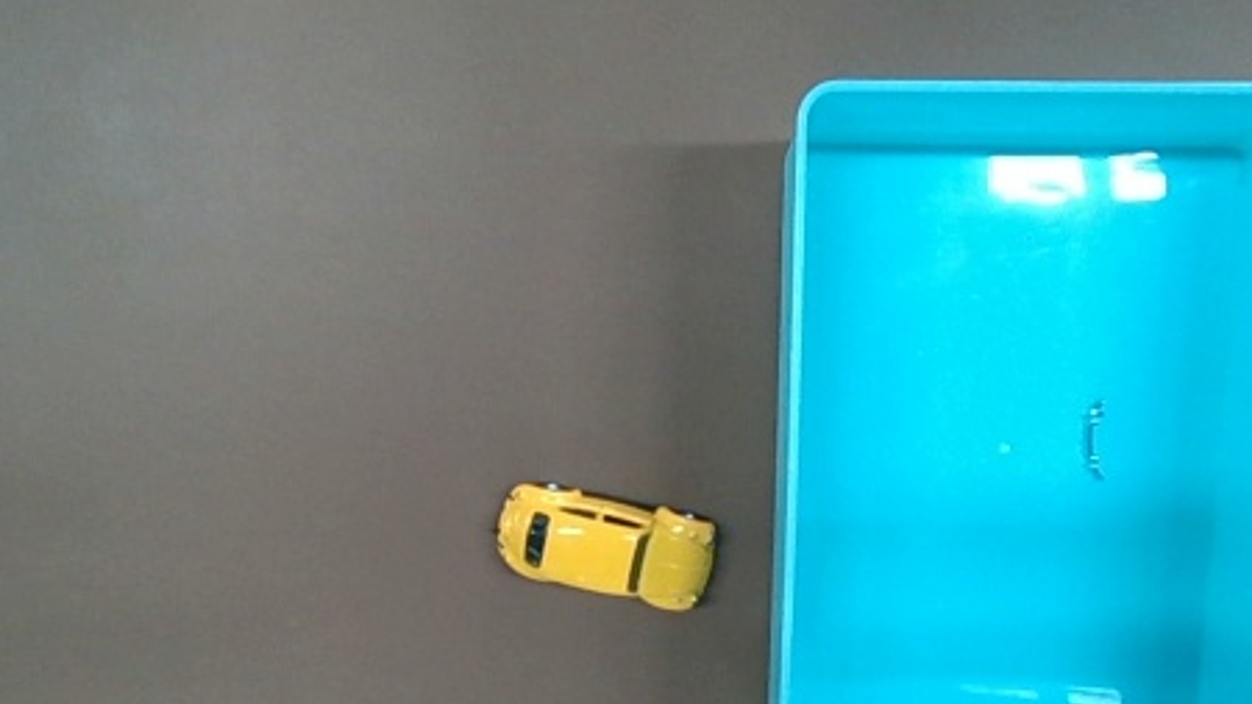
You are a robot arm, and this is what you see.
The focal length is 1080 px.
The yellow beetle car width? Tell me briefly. Something like 46 millimeters.
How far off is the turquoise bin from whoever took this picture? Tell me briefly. Around 522 millimeters.
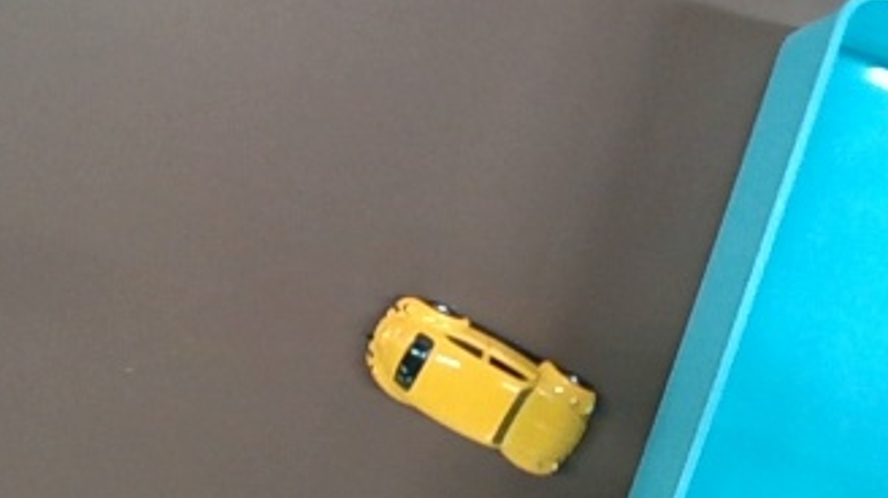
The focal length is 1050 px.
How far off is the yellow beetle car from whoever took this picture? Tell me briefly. Around 460 millimeters.
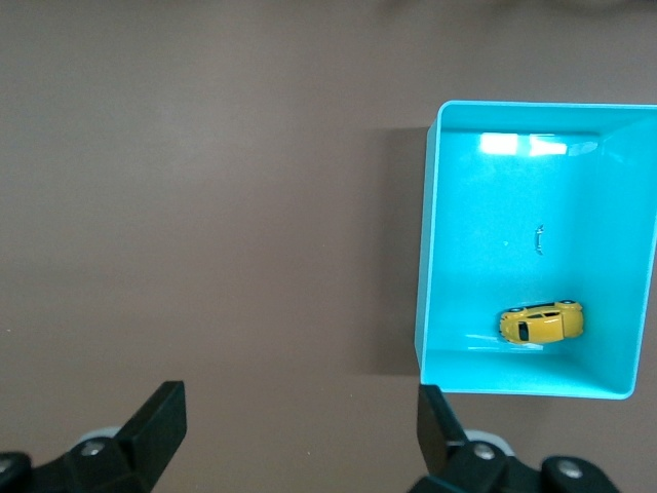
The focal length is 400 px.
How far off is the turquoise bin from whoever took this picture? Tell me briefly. Around 511 millimeters.
